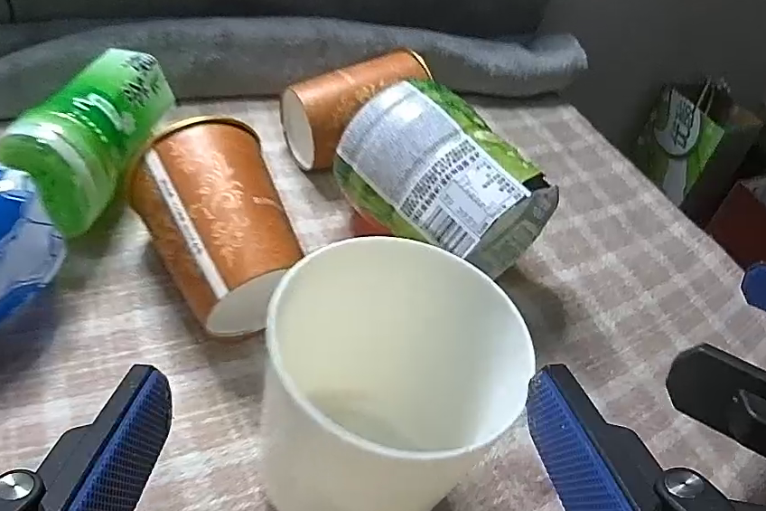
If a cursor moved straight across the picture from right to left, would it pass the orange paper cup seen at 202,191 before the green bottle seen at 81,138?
yes
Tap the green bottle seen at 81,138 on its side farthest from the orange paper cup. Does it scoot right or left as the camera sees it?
right
